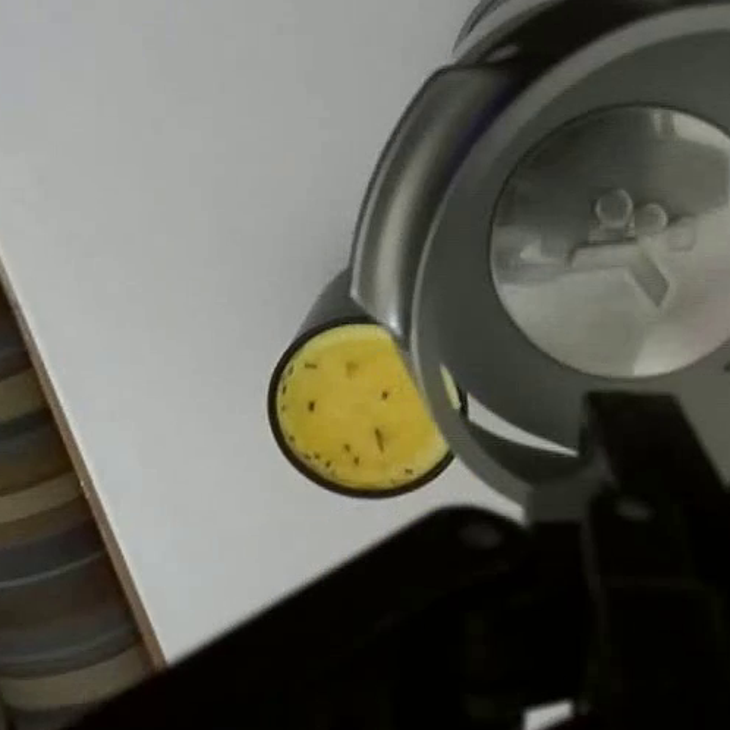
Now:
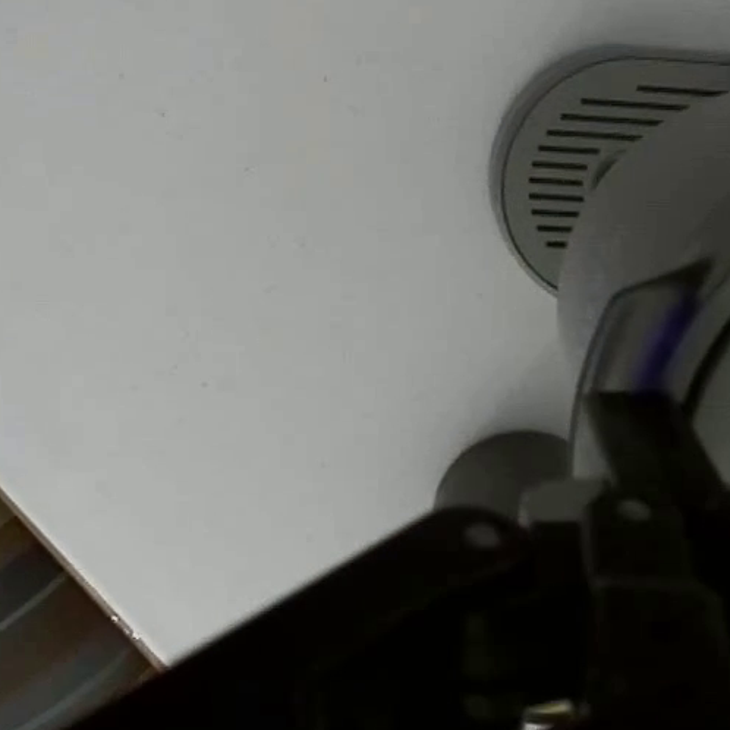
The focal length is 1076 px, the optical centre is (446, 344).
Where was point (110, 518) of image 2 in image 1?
[39, 212]
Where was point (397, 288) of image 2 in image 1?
[352, 104]
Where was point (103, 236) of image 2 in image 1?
out of view
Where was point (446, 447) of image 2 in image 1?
[344, 260]
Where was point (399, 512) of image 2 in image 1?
[285, 302]
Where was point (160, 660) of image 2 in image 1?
[38, 354]
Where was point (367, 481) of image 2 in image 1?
[267, 264]
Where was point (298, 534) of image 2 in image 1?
[193, 288]
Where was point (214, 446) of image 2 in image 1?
[149, 183]
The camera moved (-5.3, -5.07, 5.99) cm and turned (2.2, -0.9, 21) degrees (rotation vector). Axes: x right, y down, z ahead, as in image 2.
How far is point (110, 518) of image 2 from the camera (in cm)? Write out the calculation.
Same point in image 1: (39, 212)
Lens distortion: small
Without the rotation = (39, 212) rotated by (-2.2, 0.9, -21) degrees = (46, 404)
Parallax in y = 404 - 518 = -114 px
Pixels from centre = 404 - 344 = 60 px
Depth = (focal length * move down - pixels from centre * move ahead) / parallax = (1076 * (-5.07) - 60 * 5.99) / (-114) = (-5455.32 - 359.4) / (-114) = -5814.72 / (-114) = 51.0 cm
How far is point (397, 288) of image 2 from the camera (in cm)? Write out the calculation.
Same point in image 1: (352, 104)
Lens distortion: small
Without the rotation = (352, 104) rotated by (-2.2, 0.9, -21) degrees = (298, 192)
Parallax in x = 298 - 397 = -99 px
Pixels from centre = 298 - 446 = -148 px
Depth = (focal length * move right - pixels from centre * move ahead) / parallax = (1076 * (-5.3) - (-148) * 5.99) / (-99) = (-5702.8 - (-886.52)) / (-99) = -4816.28 / (-99) = 48.6 cm
